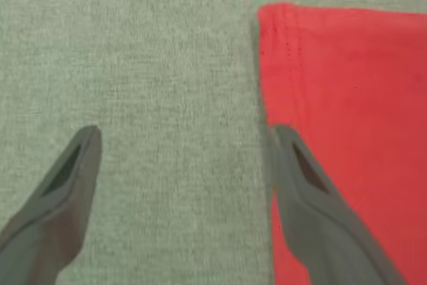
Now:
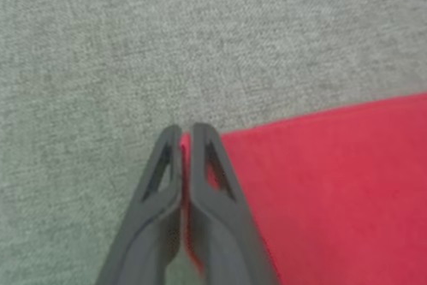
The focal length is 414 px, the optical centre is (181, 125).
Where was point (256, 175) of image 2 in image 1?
[264, 32]
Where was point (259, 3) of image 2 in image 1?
out of view
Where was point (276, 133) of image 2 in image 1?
[280, 15]
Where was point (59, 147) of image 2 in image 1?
[159, 6]
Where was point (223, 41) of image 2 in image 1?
out of view
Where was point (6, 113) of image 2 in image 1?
out of view
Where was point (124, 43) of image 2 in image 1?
out of view
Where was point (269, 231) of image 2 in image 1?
[266, 58]
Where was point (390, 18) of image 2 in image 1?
out of view
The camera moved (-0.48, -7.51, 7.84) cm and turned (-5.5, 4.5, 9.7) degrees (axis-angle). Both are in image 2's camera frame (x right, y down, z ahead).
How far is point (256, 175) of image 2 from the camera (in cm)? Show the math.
In image 1: (264, 32)
Lens distortion: small
Without the rotation = (264, 32) rotated by (5.5, -4.5, -9.7) degrees = (212, -20)
Parallax in y = -20 - 175 = -195 px
Pixels from centre = -20 - 125 = -145 px
Depth = (focal length * move down - pixels from centre * move ahead) / parallax = (414 * (-7.51) - (-145) * 7.84) / (-195) = (-3109.14 - (-1136.8)) / (-195) = -1972.34 / (-195) = 10.1 cm
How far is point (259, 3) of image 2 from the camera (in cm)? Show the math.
In image 1: out of view, so can't triangulate
Depth by eye: about 11.7 cm
